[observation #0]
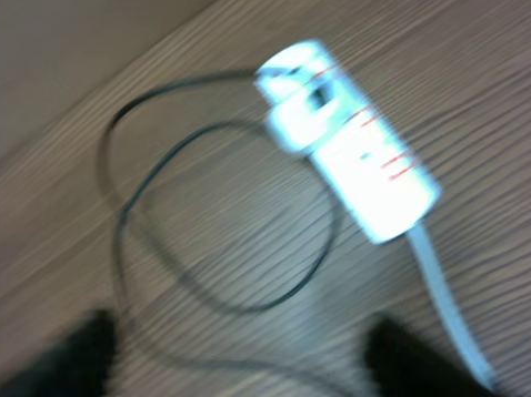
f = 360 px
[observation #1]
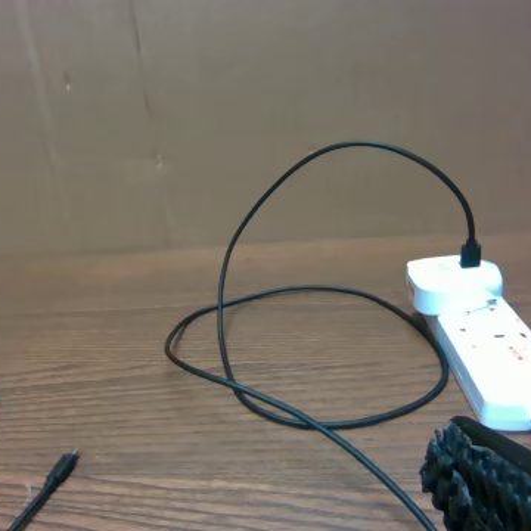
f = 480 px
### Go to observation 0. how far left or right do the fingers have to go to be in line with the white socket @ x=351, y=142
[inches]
right 3.4 inches

